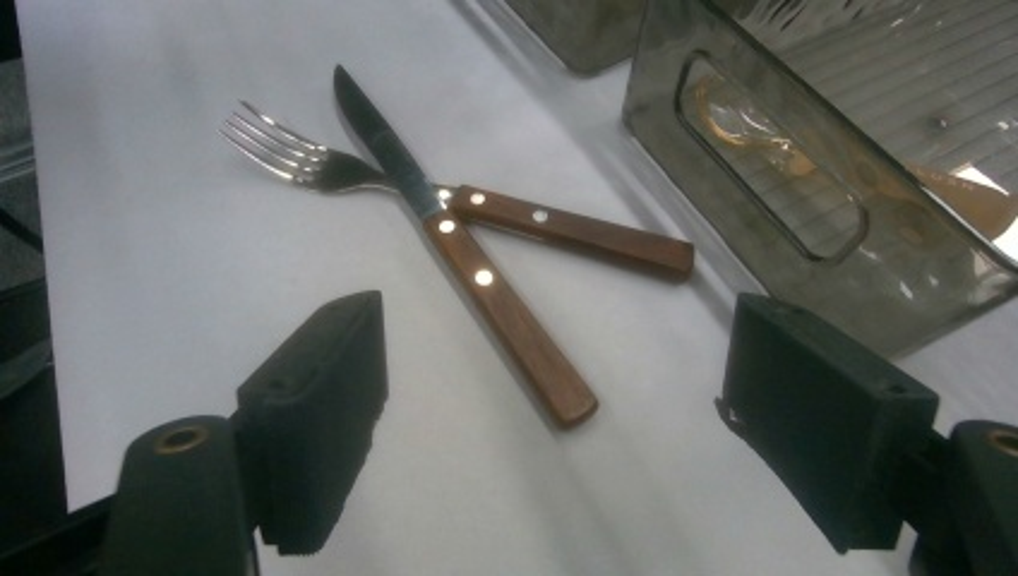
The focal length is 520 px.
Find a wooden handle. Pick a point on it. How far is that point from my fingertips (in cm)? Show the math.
Where the fingertips would meet: pixel (549, 318), depth: about 11.2 cm
Wooden handle: pixel (555, 382), depth: about 17.5 cm
Ahead = object depth - fingertip depth = 17.5 - 11.2 = 6.3 cm
Right of the fingertips: about 0.7 cm
Down from the fingertips: about 2.5 cm
Total distance = sqrt(ahead^2 + right^2 + down^2) = sqrt(6.3^2 + 0.7^2 + 2.5^2) = 6.8 cm
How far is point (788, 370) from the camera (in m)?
0.083
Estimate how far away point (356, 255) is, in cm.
21.1
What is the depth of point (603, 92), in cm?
25.5
